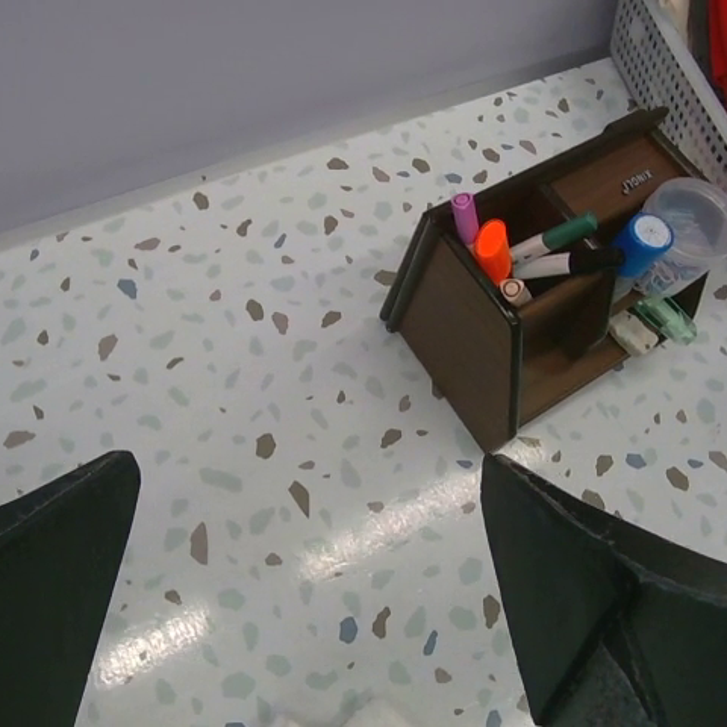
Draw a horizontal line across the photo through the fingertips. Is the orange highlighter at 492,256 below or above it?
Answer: The orange highlighter at 492,256 appears above the fingertips in the photo.
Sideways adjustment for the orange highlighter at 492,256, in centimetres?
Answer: I'd say 9.5 cm to the right.
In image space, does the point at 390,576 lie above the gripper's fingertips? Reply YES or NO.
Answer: NO.
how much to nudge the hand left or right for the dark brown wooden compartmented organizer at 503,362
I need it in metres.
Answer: Roughly 0.107 m to the right.
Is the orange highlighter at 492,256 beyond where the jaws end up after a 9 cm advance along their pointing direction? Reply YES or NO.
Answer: YES
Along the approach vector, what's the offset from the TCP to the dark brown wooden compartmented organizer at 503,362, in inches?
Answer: About 6.1 in along the axis.
